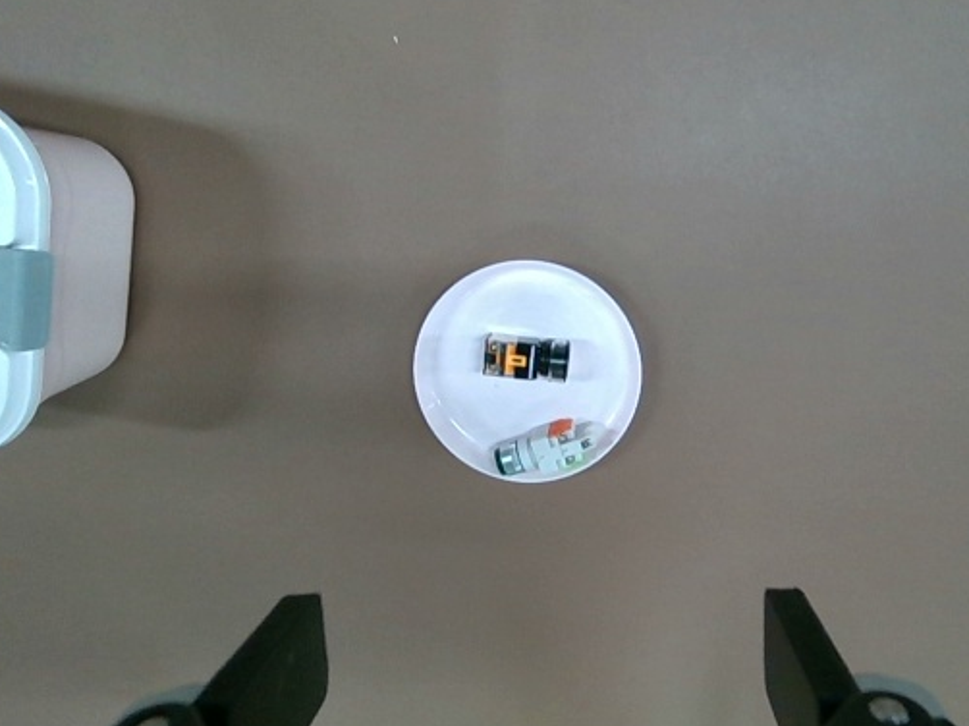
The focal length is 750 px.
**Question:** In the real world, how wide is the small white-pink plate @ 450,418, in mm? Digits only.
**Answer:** 185

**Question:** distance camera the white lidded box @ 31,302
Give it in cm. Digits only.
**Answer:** 46.7

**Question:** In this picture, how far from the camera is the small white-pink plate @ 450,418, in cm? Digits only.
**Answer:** 62.5

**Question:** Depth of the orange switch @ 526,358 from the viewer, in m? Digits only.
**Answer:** 0.591

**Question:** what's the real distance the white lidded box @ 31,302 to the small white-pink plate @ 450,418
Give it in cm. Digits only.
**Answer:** 29.8

